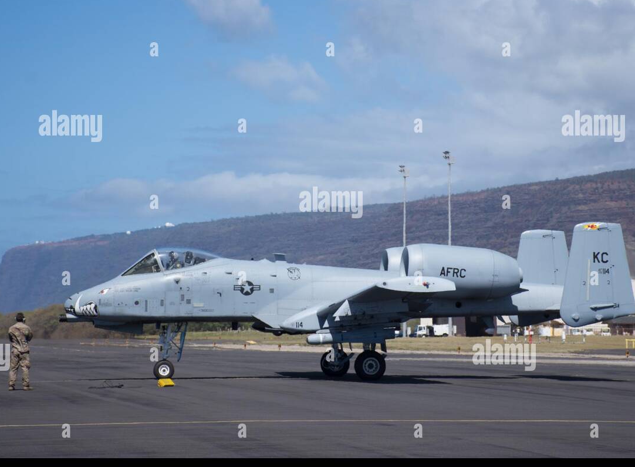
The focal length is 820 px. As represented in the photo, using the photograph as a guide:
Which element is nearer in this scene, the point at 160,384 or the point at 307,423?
the point at 307,423

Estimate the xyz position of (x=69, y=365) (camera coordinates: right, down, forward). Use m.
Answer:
(-10.43, 5.55, 34.70)

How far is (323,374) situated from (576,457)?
16.9m

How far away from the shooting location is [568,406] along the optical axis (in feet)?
57.2

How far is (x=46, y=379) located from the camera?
994 inches

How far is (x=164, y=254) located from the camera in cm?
2457

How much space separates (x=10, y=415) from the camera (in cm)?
1520

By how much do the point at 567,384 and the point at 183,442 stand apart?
15743mm

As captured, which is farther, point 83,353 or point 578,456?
point 83,353

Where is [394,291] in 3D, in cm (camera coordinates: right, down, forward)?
(212, 160, 2271)

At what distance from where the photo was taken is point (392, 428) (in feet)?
43.5

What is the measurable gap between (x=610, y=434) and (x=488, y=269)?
12.2m

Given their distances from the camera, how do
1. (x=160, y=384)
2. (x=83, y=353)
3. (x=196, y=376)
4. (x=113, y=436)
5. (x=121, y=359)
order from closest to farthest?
(x=113, y=436) → (x=160, y=384) → (x=196, y=376) → (x=121, y=359) → (x=83, y=353)

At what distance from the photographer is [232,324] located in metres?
25.3

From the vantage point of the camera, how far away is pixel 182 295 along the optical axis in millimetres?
24045

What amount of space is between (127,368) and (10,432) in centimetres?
1957

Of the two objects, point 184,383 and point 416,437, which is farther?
point 184,383

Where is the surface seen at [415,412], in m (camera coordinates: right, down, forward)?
(1.89, 3.46, 15.81)

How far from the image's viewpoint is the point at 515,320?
1044 inches

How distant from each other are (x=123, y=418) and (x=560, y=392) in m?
11.7

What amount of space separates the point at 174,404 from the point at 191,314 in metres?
7.19
